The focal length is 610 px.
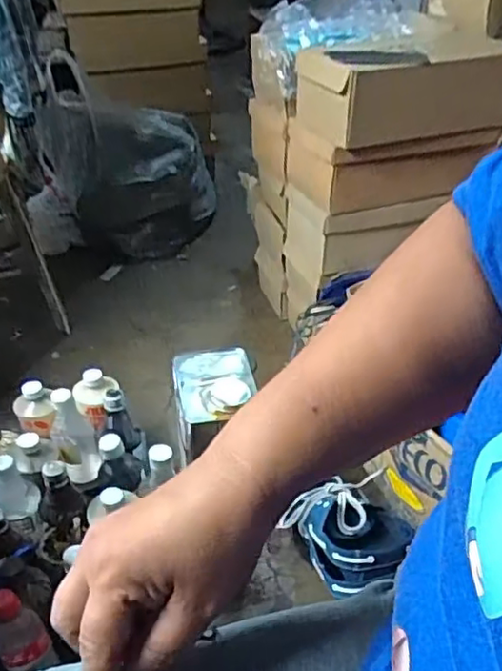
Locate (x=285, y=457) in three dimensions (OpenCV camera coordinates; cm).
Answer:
(1.6, 5.8, 28.4)

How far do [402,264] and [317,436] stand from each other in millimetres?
105

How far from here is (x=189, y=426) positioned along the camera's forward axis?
0.79 metres

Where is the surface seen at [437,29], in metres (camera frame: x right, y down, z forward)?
(0.315, -0.496, 1.209)

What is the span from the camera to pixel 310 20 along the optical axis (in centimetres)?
121.6

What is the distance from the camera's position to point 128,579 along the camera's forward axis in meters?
0.25

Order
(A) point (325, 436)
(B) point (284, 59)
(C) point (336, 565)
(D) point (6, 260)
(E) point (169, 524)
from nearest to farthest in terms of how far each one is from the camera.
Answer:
(E) point (169, 524)
(A) point (325, 436)
(C) point (336, 565)
(B) point (284, 59)
(D) point (6, 260)

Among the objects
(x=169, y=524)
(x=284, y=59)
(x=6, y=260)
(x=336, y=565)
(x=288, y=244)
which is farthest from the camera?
(x=6, y=260)

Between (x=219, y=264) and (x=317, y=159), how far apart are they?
1.772 feet

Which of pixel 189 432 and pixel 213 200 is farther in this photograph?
pixel 213 200

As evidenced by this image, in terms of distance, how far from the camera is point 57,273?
147.6 cm

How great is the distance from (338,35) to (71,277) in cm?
73.0

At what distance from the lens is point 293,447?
11.25 inches

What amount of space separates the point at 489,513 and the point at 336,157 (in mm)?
918

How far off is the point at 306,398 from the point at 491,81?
0.93m

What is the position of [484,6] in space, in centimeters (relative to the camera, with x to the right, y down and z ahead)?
(38.6, -52.3, 119.6)

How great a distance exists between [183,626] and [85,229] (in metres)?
1.46

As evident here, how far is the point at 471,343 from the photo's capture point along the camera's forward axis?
0.32 meters

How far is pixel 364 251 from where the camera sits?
114.0 cm

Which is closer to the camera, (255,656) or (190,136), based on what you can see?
(255,656)

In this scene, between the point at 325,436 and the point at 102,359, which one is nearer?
the point at 325,436

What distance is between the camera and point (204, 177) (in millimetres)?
1703

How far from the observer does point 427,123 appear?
105.5cm
